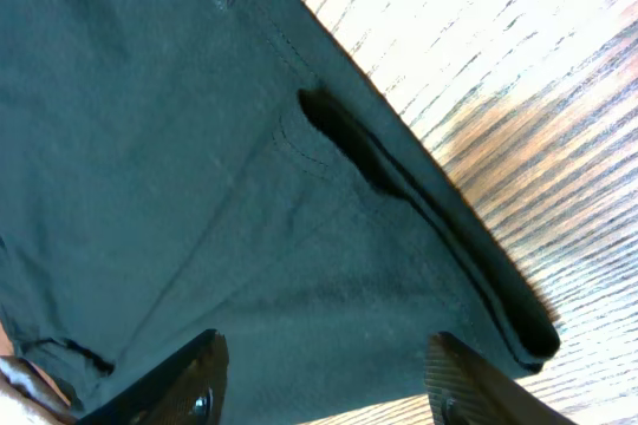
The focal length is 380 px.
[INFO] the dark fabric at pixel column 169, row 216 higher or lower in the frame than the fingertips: higher
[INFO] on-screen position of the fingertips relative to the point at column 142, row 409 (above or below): above
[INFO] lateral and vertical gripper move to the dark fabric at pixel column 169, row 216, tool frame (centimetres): 9 left; 2 down
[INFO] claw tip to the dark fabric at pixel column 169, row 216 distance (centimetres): 15
